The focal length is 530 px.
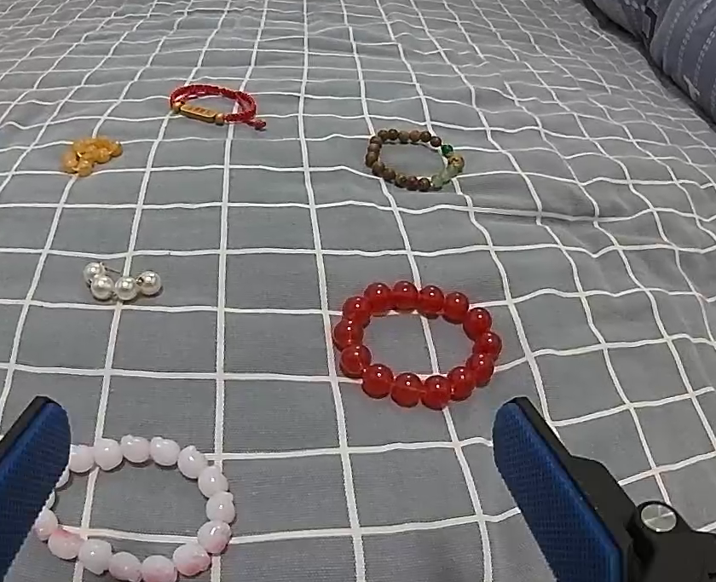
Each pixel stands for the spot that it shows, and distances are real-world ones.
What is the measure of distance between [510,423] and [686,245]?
0.968ft

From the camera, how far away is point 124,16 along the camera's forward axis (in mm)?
529

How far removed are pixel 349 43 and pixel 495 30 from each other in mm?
227

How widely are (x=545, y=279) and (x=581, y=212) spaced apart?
81 millimetres

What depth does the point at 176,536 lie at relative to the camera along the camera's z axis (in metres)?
0.167

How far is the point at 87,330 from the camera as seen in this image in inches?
8.72

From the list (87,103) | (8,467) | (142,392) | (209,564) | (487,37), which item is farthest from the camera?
(487,37)

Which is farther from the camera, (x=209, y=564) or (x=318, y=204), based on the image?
(x=318, y=204)

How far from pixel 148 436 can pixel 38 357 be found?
69 mm

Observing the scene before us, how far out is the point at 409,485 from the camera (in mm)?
196

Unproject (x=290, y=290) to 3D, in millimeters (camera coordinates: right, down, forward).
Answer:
(-33, 0, 257)

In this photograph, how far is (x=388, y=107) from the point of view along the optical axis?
397 millimetres

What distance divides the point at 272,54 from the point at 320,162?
0.678 feet

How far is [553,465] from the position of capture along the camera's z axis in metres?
0.091

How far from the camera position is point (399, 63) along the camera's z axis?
0.483m

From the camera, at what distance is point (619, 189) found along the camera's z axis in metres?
0.353

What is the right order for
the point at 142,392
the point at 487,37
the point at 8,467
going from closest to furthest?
the point at 8,467 → the point at 142,392 → the point at 487,37

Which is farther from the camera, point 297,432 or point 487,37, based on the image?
point 487,37

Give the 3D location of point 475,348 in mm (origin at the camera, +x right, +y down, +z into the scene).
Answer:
(57, 28, 251)

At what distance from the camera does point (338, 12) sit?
0.587 m

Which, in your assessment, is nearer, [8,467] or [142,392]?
[8,467]

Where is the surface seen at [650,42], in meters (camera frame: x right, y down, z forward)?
(0.435, -0.342, 0.609)

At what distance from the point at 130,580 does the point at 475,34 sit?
639 mm
